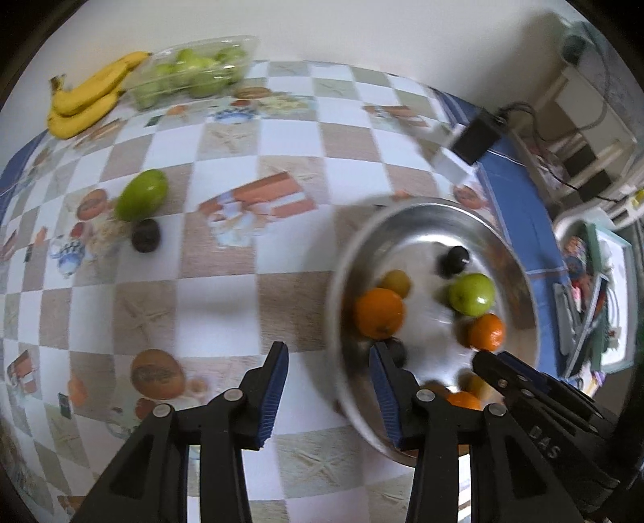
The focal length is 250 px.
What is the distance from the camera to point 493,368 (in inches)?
5.12

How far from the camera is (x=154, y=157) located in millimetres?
193

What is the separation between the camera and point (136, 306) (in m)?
0.157

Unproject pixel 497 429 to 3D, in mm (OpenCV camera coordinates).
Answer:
(52, 44, 52)

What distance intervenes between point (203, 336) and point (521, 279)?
12.13 inches

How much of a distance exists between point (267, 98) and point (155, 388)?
0.333 metres

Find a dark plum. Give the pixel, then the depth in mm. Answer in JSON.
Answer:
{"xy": [145, 240], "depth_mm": 155}

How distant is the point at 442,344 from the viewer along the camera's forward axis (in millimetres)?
199

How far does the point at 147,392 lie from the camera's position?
14.1 centimetres

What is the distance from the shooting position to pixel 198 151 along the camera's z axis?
0.204m

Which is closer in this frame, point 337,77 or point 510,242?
point 510,242

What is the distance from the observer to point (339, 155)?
0.764 ft

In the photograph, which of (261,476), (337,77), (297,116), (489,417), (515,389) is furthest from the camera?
(337,77)

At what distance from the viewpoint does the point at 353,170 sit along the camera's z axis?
0.230 metres

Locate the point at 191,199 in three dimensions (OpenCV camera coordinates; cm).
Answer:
(-12.1, -7.5, 19.0)

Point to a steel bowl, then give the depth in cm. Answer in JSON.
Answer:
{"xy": [511, 257], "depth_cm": 20.9}

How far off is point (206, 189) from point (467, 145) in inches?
10.94

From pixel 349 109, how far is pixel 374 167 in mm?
105

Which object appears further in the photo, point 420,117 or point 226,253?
point 420,117
